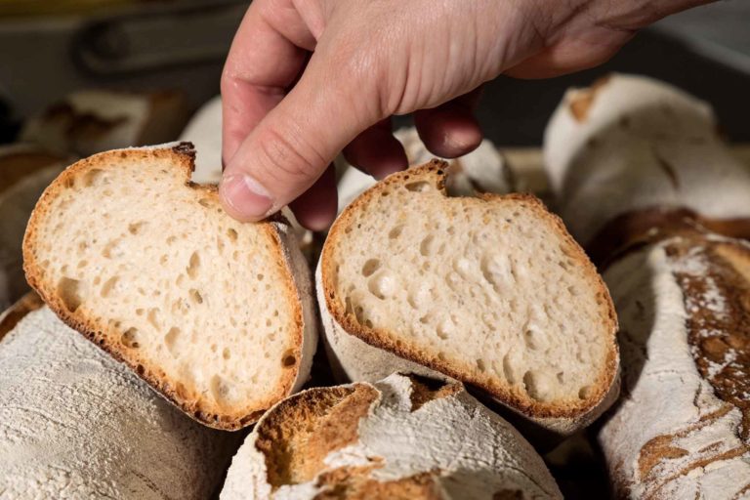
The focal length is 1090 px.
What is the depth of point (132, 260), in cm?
37.6
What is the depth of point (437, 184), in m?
0.38
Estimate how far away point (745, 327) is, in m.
0.40
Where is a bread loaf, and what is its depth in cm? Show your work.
Pixel: (470, 298)
Opposite edges: (329, 233), (616, 365)
Size in the image = √((616 - 329)² + (365 - 233)²) = 316 px
Real size ≈ 10.8 cm
Distance from the camera = focal length × real size / size in the image = 1090 × 10.8 / 316 = 37.3 cm
